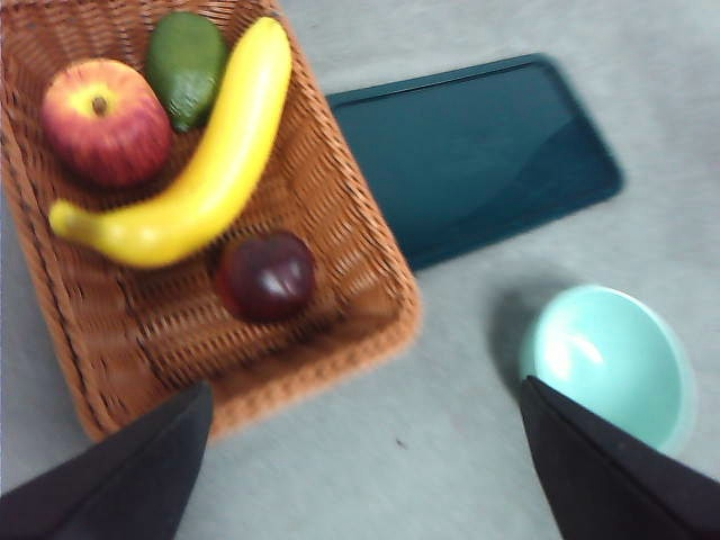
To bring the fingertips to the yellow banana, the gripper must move ten centimetres left, one centimetre up and twenty-one centimetres forward.
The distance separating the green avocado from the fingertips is twenty-nine centimetres.
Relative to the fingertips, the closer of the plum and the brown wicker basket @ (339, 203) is the plum.
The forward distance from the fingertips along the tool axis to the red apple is twenty centimetres.
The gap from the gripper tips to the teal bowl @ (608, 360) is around thirty-five centimetres.
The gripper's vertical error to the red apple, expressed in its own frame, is five centimetres up.
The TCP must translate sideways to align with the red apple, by fifteen centimetres left.
